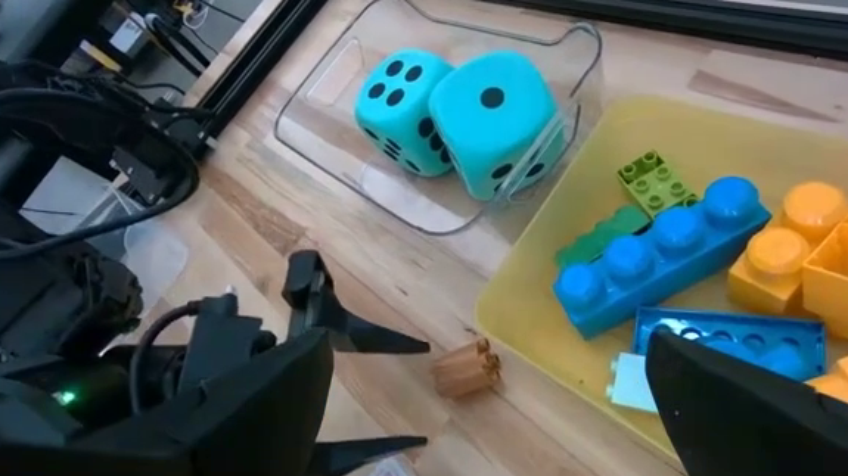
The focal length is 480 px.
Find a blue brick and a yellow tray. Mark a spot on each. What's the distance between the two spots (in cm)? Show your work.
Blue brick: pixel (655, 263), depth: about 28.4 cm
Yellow tray: pixel (714, 145), depth: about 30.1 cm
Difference in the image plane: about 8.7 cm
Depth difference = 30.1 - 28.4 = 1.7 cm
Straight-line distance = sqrt(difference in the image plane^2 + depth difference^2) = sqrt(8.7^2 + 1.7^2) = 8.9 cm
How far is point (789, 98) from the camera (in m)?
0.334
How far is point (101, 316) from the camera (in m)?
0.286
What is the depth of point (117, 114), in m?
0.586
